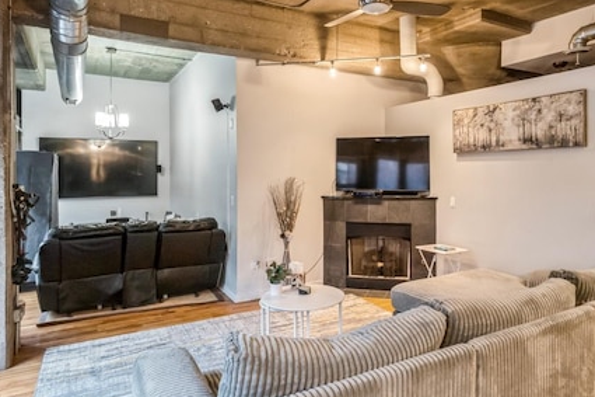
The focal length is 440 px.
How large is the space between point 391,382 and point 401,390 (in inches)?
2.5

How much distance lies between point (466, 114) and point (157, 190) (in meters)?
6.13

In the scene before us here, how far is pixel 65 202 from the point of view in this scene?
26.7 ft

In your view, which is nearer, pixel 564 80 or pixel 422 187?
pixel 564 80

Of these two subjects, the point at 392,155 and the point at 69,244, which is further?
the point at 392,155

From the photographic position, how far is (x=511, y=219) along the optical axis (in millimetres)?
4413

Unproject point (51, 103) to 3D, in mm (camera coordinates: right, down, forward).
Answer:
(-4322, -1697, 8002)

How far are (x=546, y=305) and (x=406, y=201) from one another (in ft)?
10.8

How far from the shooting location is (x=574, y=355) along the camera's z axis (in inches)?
85.5

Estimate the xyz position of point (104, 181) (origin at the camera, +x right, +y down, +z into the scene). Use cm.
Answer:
(-353, -32, 834)

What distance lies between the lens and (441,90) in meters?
5.42

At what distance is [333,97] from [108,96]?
479 cm

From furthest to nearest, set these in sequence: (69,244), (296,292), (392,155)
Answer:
(392,155) → (69,244) → (296,292)

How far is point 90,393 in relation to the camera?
3169mm

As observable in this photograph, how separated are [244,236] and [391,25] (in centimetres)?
319

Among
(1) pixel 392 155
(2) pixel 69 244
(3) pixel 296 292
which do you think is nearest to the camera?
(3) pixel 296 292

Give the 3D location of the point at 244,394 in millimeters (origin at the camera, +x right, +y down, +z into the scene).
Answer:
(-170, 643, 1478)

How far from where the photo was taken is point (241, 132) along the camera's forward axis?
5254 millimetres

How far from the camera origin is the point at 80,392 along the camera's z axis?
319 cm

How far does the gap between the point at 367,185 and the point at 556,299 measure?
3.50 m

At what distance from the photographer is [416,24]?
16.8 feet

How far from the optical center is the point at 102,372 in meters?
3.50

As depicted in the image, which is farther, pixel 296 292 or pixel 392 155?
pixel 392 155
